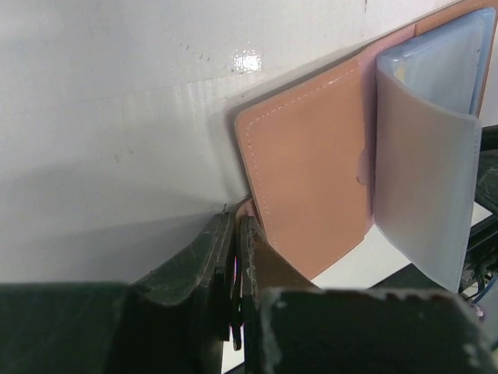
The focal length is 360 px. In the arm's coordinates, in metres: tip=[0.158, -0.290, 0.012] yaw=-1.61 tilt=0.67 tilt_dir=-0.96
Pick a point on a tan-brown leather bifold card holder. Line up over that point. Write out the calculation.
Tan-brown leather bifold card holder: pixel (369, 142)
Spot straight below the gripper: (229, 214)
Offset right in the picture: about 0.072 m
Offset up in the picture: about 0.020 m
Picture right, in the arm's axes = (cos(yaw), sin(yaw)) = (cos(-1.61), sin(-1.61)) = (-0.039, -0.999)
Picture up, in the arm's axes = (-sin(yaw), cos(yaw)) = (0.999, -0.039)
Move = offset right * picture right + offset up * picture up = 0.072 * (-0.039, -0.999) + 0.020 * (0.999, -0.039) = (0.017, -0.073) m
New position = tip + move = (0.158, -0.290) + (0.017, -0.073) = (0.175, -0.363) m
Distance to move = sqrt(0.017^2 + (-0.073)^2) = 0.075 m
Lined up before moving (within 0.02 m)? 0.075 >= 0.02, so no
